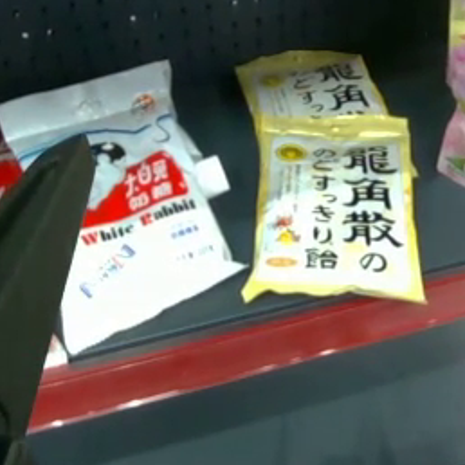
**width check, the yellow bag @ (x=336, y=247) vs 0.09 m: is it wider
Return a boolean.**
True

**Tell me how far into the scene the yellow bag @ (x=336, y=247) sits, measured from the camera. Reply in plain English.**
The depth of the yellow bag @ (x=336, y=247) is 44.5 cm.

